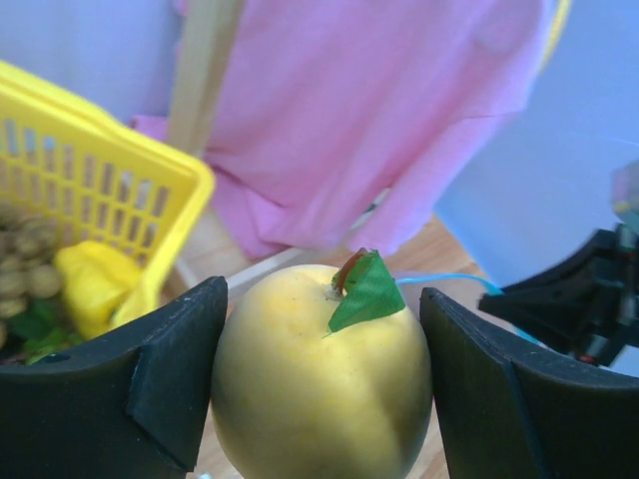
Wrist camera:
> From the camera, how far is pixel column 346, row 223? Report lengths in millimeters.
Estimated at 491 millimeters.
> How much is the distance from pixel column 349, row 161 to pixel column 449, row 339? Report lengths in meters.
They're about 0.350 meters apart.
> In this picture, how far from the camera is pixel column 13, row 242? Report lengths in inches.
It's about 12.2 inches away.
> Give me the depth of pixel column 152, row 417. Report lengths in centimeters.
It's about 8.5 centimeters away.
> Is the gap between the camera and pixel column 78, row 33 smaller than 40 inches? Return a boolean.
True
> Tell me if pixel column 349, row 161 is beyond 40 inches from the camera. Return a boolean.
False
